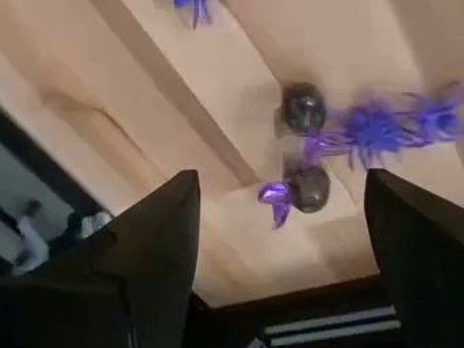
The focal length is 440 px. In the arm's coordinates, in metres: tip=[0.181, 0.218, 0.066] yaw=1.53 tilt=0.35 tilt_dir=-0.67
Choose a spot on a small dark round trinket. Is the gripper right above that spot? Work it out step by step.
Small dark round trinket: pixel (303, 106)
Spot straight below the gripper: (317, 45)
Error right in the image ~ -0.003 m
Error up in the image ~ -0.027 m
Image right, in the arm's axes = (cos(yaw), sin(yaw)) = (cos(1.53), sin(1.53)) = (0.041, 0.999)
Image up, in the arm's axes = (-sin(yaw), cos(yaw)) = (-0.999, 0.041)
Move = error right * image right + error up * image up = -0.003 * (0.041, 0.999) + (-0.027) * (-0.999, 0.041) = (0.027, -0.004) m
Goal = tip + move = (0.181, 0.218) + (0.027, -0.004) = (0.208, 0.214) m
Length of the move = sqrt(0.027**2 + (-0.004)**2) = 0.027 m
Lined up (within 0.02 m)? 0.027 >= 0.02, so no
